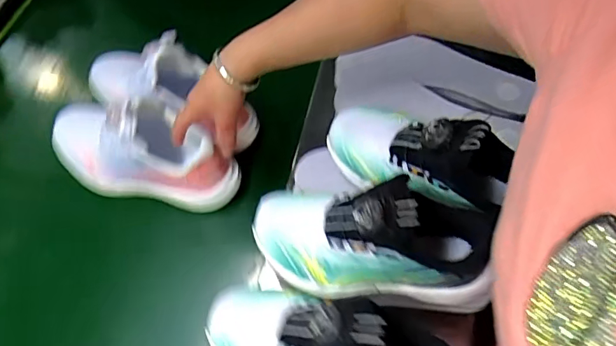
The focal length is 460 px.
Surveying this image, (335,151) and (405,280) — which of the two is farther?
(335,151)

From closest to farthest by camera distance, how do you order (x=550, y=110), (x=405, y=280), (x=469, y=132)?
(x=550, y=110) → (x=469, y=132) → (x=405, y=280)

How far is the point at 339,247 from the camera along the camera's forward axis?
0.404 m

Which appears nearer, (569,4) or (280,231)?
(569,4)

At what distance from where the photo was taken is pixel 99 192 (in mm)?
623

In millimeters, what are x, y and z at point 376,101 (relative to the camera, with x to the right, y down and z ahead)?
(84, -88, 568)

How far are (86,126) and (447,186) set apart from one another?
1.593 ft

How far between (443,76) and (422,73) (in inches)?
1.01

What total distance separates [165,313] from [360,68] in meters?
0.674

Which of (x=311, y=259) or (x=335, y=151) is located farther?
(x=335, y=151)

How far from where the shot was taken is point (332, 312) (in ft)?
1.148

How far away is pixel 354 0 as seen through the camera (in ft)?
1.355

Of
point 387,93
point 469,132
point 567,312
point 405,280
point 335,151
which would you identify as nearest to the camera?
point 567,312

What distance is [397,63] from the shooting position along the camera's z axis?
0.565 meters

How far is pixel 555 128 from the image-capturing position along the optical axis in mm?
243

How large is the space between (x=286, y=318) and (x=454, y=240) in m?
0.176

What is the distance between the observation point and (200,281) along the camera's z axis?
96.6 cm

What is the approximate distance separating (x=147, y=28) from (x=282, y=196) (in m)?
0.869

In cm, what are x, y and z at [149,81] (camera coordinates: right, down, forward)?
(-20.0, -11.6, 58.2)

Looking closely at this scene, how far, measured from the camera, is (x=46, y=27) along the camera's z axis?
3.395 ft

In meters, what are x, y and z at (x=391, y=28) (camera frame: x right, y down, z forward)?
(0.077, -0.133, 0.427)

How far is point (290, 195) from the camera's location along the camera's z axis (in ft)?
1.447

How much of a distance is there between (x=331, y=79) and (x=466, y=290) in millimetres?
356
